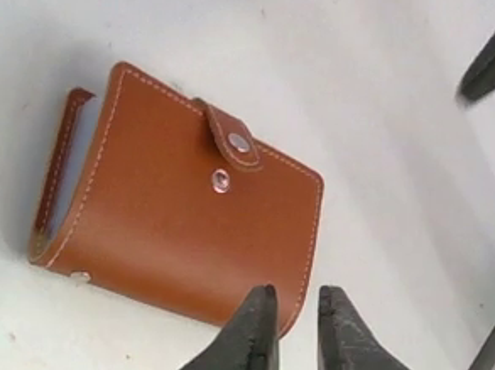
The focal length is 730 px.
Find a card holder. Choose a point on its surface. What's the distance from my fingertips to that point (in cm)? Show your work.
Where the fingertips would meet: pixel (296, 302), depth ≈ 14.9 cm
Card holder: pixel (188, 225), depth ≈ 26.1 cm
Ahead = object depth - fingertip depth = 26.1 - 14.9 = 11.2 cm
Right of the fingertips ≈ -4.0 cm
Down from the fingertips ≈ -1.4 cm
Distance = √(ahead² + right² + down²) = √(11.2² + (-4.0)² + (-1.4)²) = 12.0 cm
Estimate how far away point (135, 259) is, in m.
0.25
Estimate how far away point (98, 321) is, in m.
0.26
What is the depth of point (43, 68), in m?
0.27
